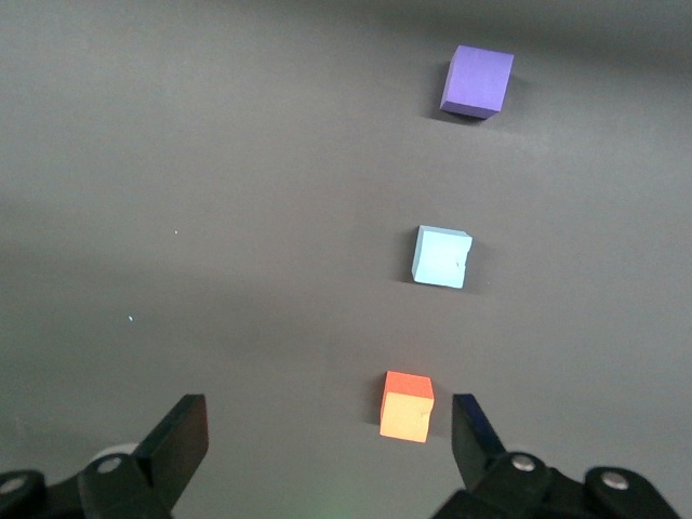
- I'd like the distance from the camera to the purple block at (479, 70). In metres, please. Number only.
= 0.450
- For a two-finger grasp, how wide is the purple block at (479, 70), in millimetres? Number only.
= 63
